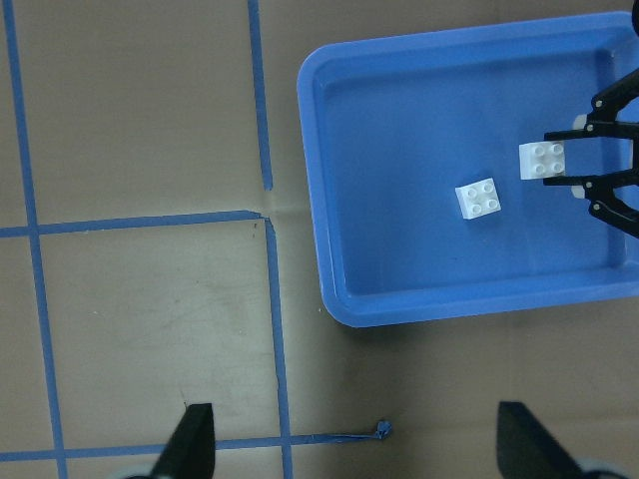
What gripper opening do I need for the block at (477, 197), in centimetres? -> 3.6 cm.
